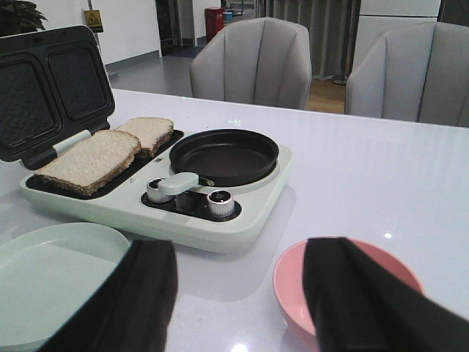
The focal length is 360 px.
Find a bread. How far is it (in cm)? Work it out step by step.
Pixel: (98, 158)
Opposite edges: (58, 186), (133, 135)
Size in pixels = √((133 − 58)² + (186 − 135)²) = 91 px
True size ≈ 13.3 cm
Distance from the camera = focal length × true size / size in pixels = 360 × 13.3 / 91 = 52.6 cm
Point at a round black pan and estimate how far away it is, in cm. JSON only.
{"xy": [230, 158], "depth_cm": 57.1}
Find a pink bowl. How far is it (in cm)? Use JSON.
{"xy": [289, 267], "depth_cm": 36.3}
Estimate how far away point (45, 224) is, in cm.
52.2
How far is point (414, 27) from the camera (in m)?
1.18
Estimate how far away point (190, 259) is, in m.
0.45
